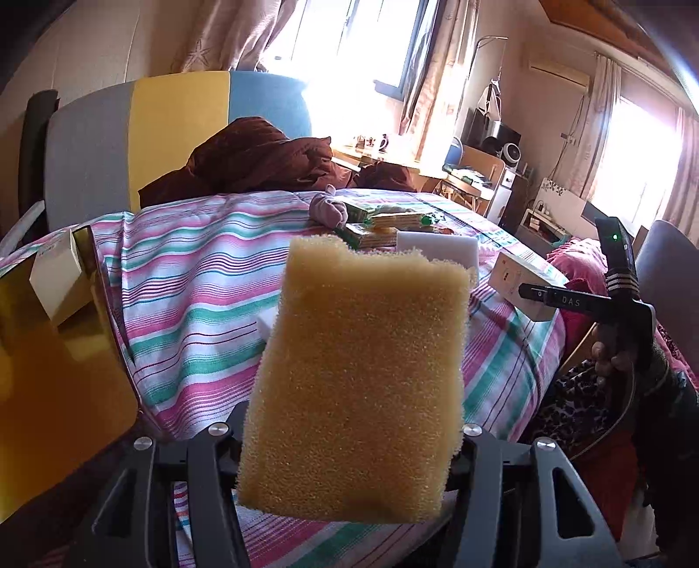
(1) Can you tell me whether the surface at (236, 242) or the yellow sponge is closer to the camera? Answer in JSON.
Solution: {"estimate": "yellow sponge"}
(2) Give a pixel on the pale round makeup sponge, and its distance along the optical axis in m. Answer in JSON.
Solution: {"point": null, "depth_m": null}
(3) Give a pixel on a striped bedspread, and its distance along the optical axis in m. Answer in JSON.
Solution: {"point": [197, 280], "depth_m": 0.216}
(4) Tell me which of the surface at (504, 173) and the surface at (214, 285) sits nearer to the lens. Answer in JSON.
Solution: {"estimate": "surface at (214, 285)"}
